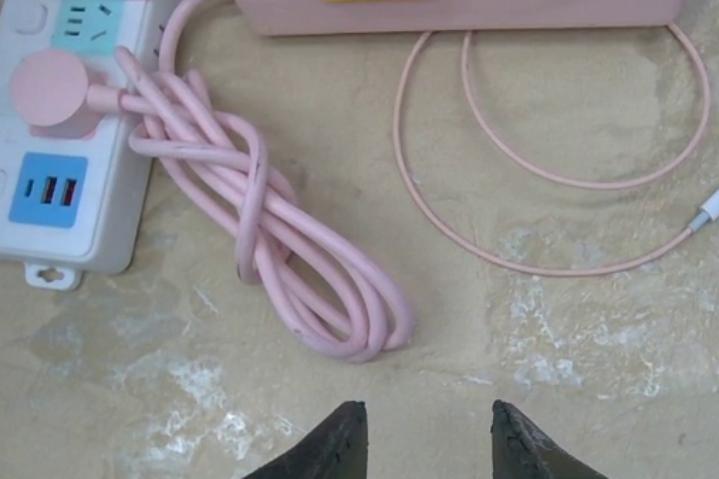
Reading the photo right to left like a line of Arabic text, do you come to the round pink plug at x=50, y=81 after or before the photo's centre?

after

Because of the white power strip at x=50, y=192, which side of the frame is the risky lane, left or right?

left

A scan reads the image's pixels row by row starting from the top. Which does it reach first, the white power strip at x=50, y=192 or the round pink plug at x=50, y=81?

the round pink plug

